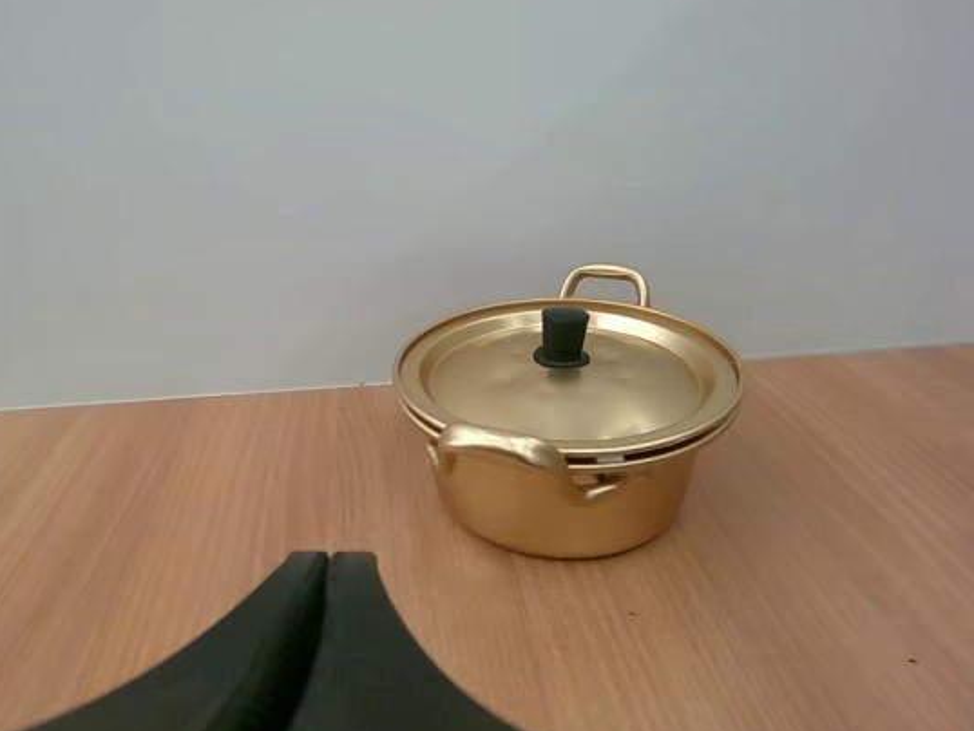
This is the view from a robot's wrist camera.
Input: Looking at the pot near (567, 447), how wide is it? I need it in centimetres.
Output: 16 cm.
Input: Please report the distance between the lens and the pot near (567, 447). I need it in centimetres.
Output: 29 cm.
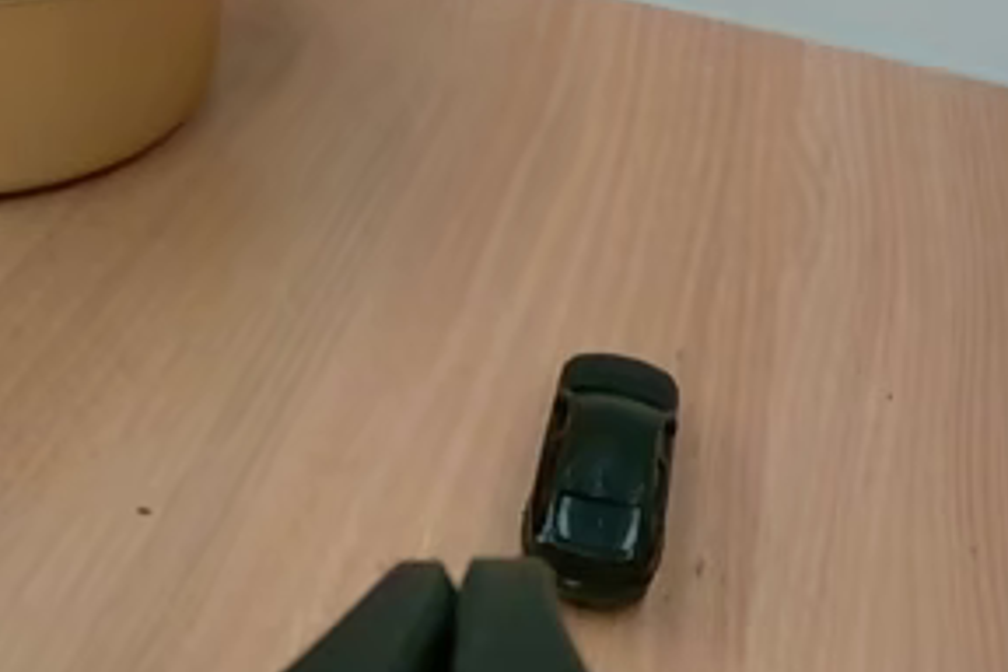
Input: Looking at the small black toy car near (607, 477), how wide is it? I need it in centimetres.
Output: 3 cm.
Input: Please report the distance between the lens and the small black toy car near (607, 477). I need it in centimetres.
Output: 27 cm.
